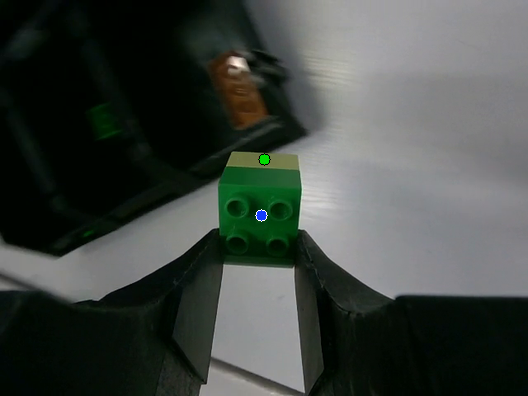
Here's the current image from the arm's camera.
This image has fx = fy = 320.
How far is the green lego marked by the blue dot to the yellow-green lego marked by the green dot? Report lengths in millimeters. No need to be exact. 32 mm
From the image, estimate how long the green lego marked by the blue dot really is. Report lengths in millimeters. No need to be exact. 48 mm
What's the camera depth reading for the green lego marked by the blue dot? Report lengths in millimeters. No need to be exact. 129 mm
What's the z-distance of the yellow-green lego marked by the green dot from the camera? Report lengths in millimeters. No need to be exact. 149 mm
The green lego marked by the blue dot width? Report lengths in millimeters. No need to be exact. 32 mm
